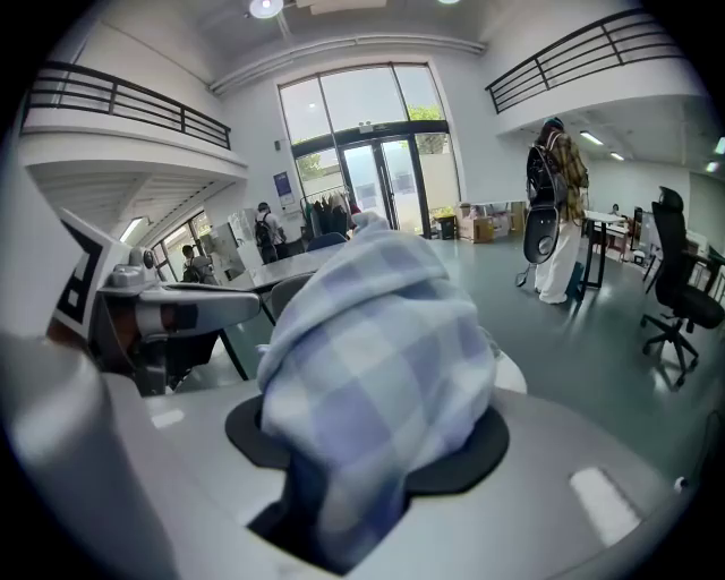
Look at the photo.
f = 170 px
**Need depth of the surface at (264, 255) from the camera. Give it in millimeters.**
around 2586 mm

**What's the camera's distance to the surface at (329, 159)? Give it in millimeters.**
around 2964 mm

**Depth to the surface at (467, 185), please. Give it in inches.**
around 119.7 in

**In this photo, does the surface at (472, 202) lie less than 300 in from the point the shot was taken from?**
yes

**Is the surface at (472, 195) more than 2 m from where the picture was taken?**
yes

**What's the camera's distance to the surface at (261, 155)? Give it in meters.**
around 2.568 m

